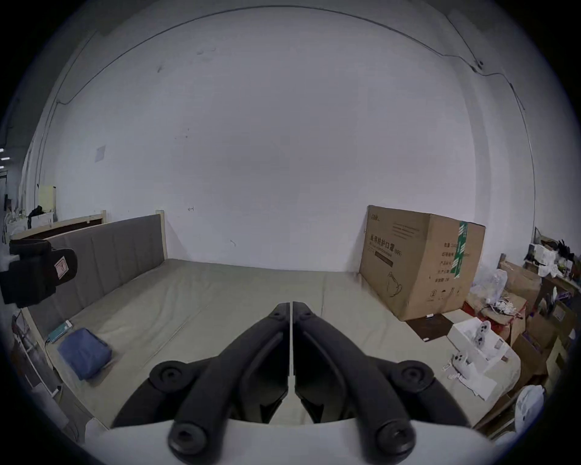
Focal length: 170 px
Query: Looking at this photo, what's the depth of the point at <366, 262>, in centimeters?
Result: 109.9 cm.
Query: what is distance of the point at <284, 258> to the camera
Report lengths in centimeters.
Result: 118.1 cm.
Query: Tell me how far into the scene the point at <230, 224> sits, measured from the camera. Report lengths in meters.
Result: 1.128 m.
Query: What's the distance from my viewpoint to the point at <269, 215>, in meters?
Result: 1.124 m.
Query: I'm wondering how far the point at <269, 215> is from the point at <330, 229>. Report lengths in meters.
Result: 0.420 m.
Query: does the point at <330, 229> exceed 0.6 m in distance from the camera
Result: Yep.
